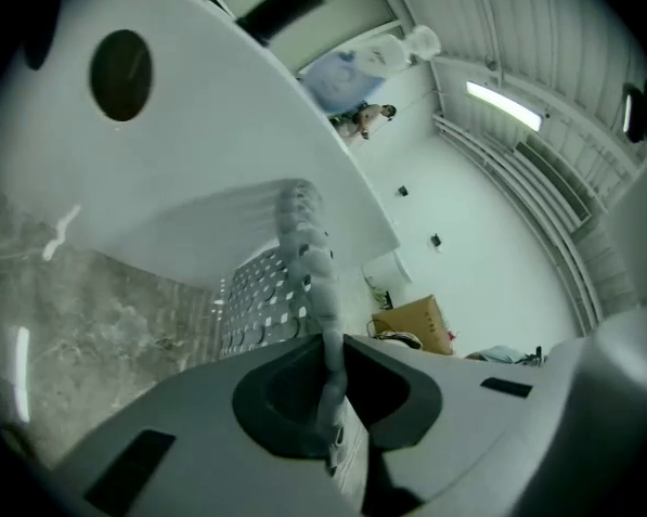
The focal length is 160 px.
Looking through the camera, the spot at pixel (373, 293) is about 1.9 metres away.
The 3D distance between the spot at pixel (405, 253) and the spot at pixel (332, 229) comes to 2.3 metres.
The range offset of the spot at pixel (410, 116) beyond the spot at pixel (283, 133) is 2.0 metres.
Of the spot at pixel (332, 229) and the spot at pixel (405, 253), the one farther from the camera is the spot at pixel (405, 253).
The segment joining the spot at pixel (405, 218) and the spot at pixel (410, 116) has a length of 2.0 metres.
The spot at pixel (442, 173) has a depth from the camera of 2.2 metres.
The image puts the spot at pixel (405, 218) at a depth of 2.4 metres.
The straight-line distance between the spot at pixel (442, 173) and the spot at pixel (373, 293) is 2.3 metres.
